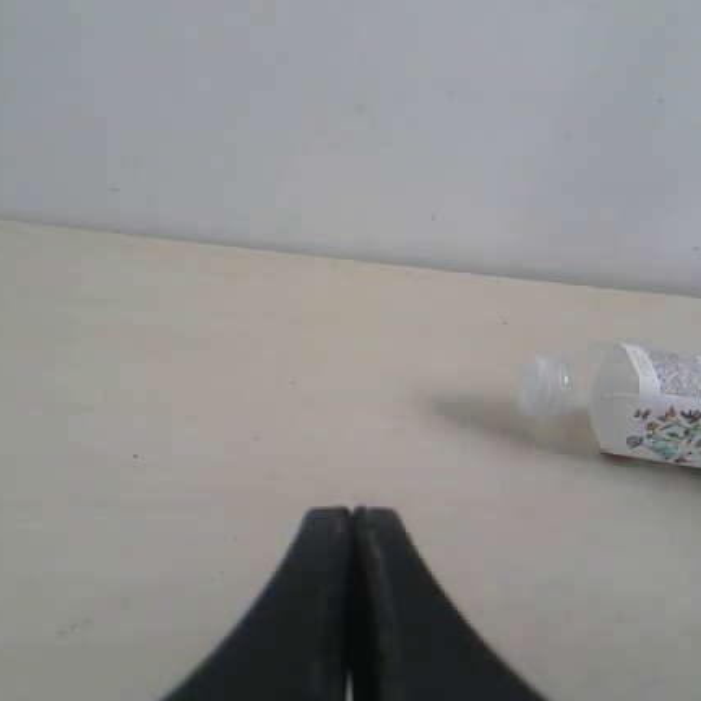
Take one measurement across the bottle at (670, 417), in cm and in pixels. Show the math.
Physical size ≈ 6.8 cm
Opposite edges: (663, 461), (681, 355)
Size in the image = √((681 - 663)² + (461 - 355)²) = 108 px
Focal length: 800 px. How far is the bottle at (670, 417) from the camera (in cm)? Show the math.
Depth = focal length × physical size / size in the image = 800 × 6.8 / 108 = 50.4 cm
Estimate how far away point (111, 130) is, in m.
0.568
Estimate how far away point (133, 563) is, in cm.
37.4
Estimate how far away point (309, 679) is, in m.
0.073
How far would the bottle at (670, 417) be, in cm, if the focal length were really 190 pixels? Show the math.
Depth = focal length × physical size / size in the image = 190 × 6.8 / 108 = 12.0 cm
